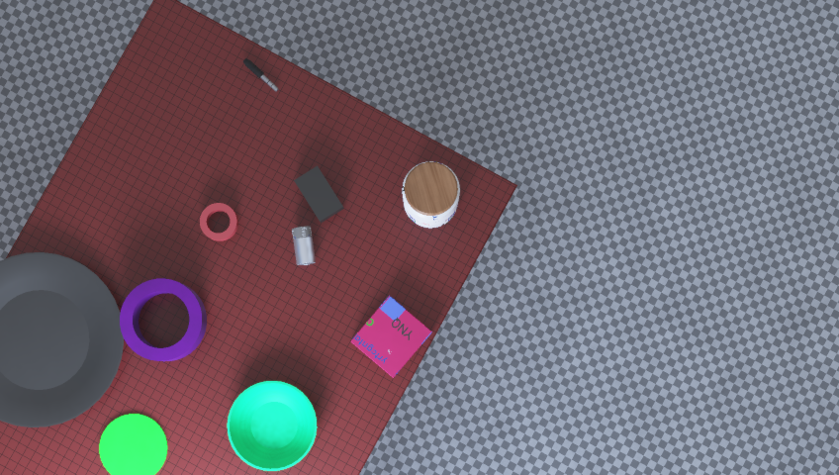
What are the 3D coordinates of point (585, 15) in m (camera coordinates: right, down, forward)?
(0.292, -0.391, 2.865)

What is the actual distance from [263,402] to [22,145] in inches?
35.42

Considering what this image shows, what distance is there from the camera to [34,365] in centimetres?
220.2

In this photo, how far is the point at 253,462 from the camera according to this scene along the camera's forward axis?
216.3 centimetres

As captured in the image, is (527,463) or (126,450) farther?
(527,463)

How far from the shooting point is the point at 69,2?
287.0 centimetres

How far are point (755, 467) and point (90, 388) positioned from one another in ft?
3.944

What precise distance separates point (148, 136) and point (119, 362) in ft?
1.027

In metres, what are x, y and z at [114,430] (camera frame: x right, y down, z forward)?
(-0.412, 0.261, 2.194)

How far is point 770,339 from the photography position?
2.813 metres

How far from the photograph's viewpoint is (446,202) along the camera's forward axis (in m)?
2.071

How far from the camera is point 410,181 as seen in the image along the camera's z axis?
207.3 centimetres

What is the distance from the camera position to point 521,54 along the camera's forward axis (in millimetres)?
2859

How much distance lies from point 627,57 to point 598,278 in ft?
1.288

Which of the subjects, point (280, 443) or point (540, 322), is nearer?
point (280, 443)

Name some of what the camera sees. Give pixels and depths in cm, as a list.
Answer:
- bowl (271, 426): 219.4 cm

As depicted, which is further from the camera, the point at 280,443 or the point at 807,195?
the point at 807,195

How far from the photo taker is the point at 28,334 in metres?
2.206
